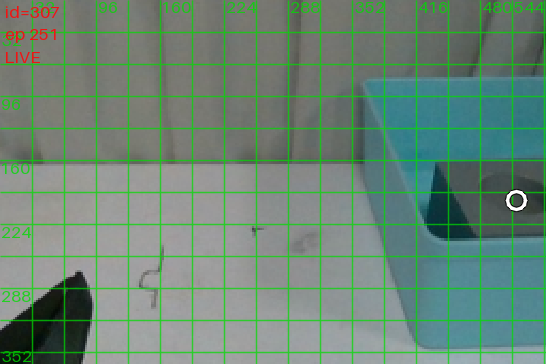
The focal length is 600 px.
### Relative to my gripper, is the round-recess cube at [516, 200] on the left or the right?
right

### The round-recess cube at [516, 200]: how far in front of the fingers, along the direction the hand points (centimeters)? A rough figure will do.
28

